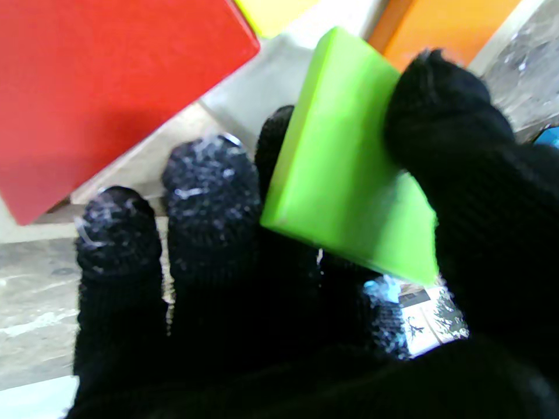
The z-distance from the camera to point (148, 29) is 2.7 inches.
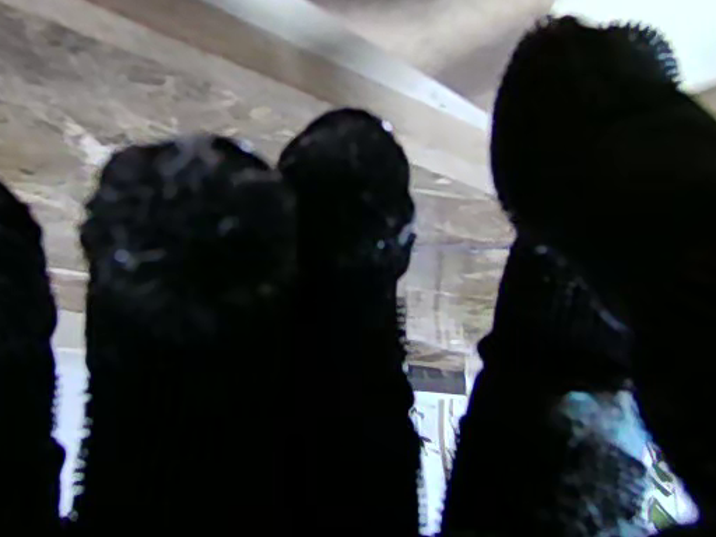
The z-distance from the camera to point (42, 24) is 5.7 inches.
